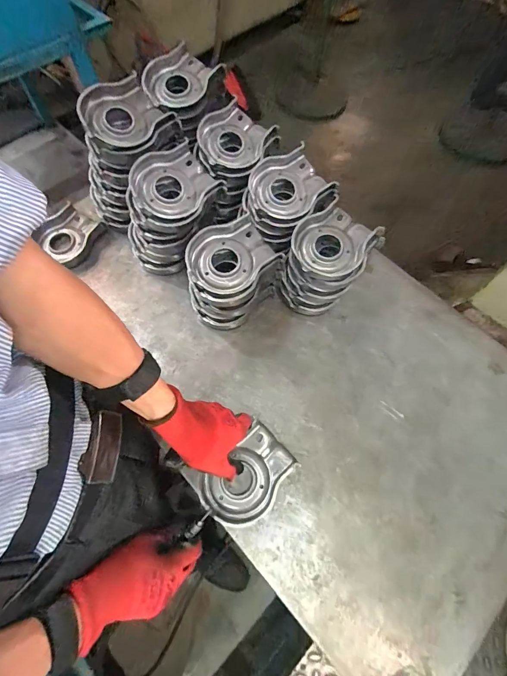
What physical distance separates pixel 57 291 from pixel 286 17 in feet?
7.68

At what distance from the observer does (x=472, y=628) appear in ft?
1.28

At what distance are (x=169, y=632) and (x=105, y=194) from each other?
1.05 metres

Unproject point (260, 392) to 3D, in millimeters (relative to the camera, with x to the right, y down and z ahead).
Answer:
(11, 82, 506)

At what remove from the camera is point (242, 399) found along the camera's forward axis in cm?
49.8

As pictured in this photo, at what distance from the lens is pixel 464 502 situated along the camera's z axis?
452 millimetres

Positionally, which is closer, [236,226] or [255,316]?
[236,226]

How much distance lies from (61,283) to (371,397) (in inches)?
17.18

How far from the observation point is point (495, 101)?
1.204 feet

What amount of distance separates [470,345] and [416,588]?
0.36 meters

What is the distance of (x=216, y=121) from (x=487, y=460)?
669mm

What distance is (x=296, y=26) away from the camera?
189.4 centimetres

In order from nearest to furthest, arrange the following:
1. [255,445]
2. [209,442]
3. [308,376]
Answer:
[209,442] < [255,445] < [308,376]

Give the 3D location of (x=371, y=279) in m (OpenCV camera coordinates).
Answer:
(0.210, -0.104, 0.598)

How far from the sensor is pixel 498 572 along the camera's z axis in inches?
16.15

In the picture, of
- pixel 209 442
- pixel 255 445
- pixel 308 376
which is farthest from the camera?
pixel 308 376

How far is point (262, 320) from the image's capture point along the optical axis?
553 millimetres

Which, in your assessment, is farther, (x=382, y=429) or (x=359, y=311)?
(x=359, y=311)

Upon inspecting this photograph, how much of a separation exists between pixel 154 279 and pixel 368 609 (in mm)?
555

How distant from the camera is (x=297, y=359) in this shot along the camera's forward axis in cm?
53.1

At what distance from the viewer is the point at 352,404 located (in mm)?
511

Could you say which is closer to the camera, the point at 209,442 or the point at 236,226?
the point at 209,442

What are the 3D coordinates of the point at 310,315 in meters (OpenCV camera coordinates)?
(0.095, -0.038, 0.559)
